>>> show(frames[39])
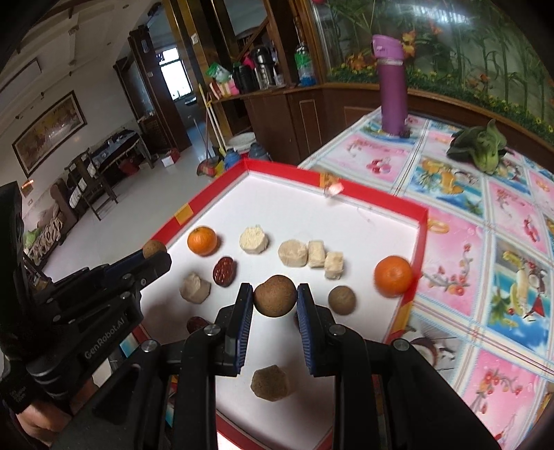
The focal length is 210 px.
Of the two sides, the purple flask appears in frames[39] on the right.
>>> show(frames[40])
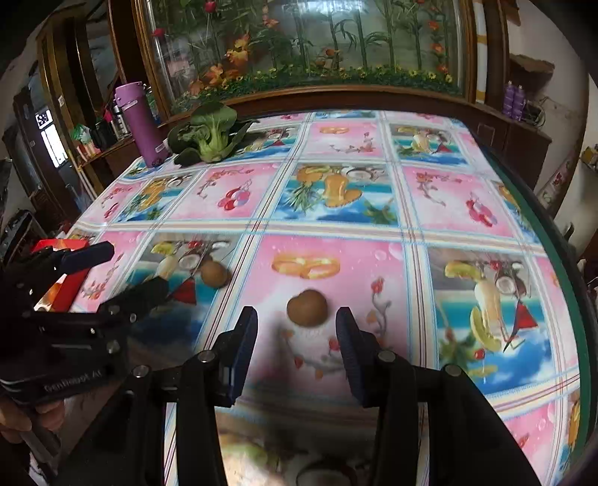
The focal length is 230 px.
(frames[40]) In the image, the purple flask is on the left.
